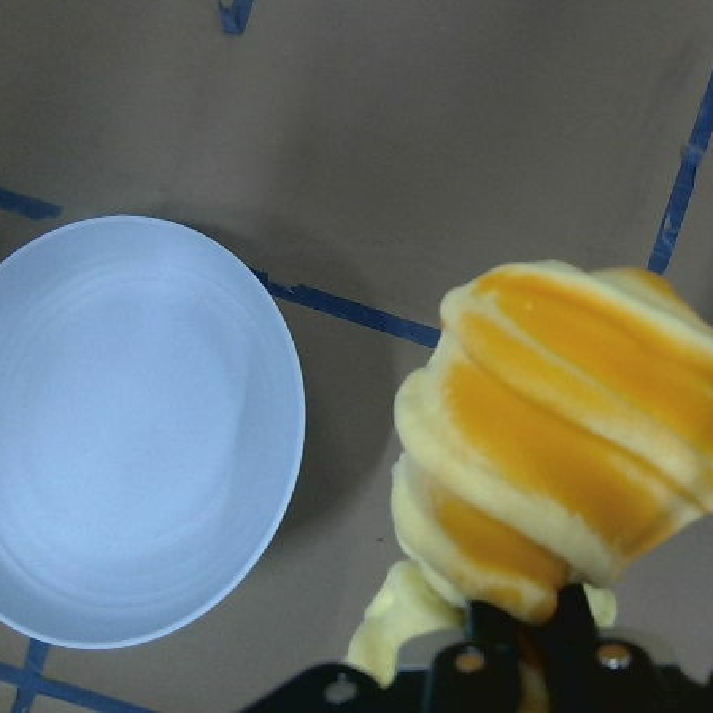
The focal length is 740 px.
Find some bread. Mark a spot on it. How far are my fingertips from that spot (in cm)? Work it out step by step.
Where the fingertips would meet: at (520, 599), depth ~ 16.0 cm
Bread: at (581, 429), depth ~ 15.8 cm
Forward = object depth - fingertip depth = 15.8 - 16.0 = -0.2 cm
Right of the fingertips ~ 1.3 cm
Down from the fingertips ~ -3.7 cm
Straight-line distance = sqrt(forward**2 + right**2 + down**2) = sqrt((-0.2)**2 + 1.3**2 + (-3.7)**2) = 3.9 cm
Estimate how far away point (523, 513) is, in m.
0.15
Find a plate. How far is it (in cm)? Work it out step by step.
Pixel: (115, 429)
Edges: (130, 216), (130, 645)
Size in pixels = 645 - 216 = 429 px
Physical size ~ 20.4 cm
Distance = focal length * physical size / size in pixels = 740 * 20.4 / 429 = 35.2 cm
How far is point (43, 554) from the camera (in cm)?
37.4
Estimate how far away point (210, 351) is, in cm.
37.3
